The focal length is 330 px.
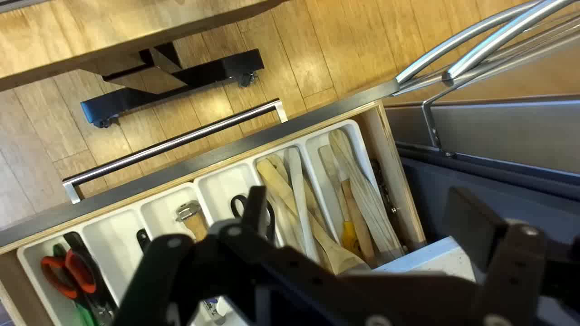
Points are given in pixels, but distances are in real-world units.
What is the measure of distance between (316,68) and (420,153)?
2.770ft

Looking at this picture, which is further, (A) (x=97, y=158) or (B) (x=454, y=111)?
(A) (x=97, y=158)

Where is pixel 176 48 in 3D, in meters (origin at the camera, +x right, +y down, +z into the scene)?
(-0.429, -0.429, 1.227)

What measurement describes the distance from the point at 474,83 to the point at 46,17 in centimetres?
55.2

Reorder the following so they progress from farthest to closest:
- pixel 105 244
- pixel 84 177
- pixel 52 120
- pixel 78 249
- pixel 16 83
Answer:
pixel 52 120
pixel 105 244
pixel 78 249
pixel 84 177
pixel 16 83

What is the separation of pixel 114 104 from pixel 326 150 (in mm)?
873

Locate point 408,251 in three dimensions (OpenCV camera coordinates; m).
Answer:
(0.199, 0.149, 0.568)

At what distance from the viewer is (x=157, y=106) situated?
1.250 meters

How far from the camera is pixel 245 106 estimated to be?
1297mm

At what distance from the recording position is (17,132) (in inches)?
47.11

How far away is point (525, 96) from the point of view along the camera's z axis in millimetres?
338

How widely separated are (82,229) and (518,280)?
1.892ft

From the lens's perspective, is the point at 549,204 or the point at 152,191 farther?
the point at 152,191

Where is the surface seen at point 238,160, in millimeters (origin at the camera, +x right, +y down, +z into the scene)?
(-81, -6, 500)

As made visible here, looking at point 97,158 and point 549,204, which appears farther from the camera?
point 97,158

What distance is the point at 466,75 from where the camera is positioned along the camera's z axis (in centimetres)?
53.8

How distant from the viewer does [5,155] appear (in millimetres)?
1202

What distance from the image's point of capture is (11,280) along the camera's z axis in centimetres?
48.6

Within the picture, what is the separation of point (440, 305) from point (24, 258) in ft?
2.040

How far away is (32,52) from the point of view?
0.384 metres

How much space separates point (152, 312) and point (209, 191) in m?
0.495

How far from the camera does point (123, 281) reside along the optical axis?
560mm

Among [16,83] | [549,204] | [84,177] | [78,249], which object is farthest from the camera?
[78,249]
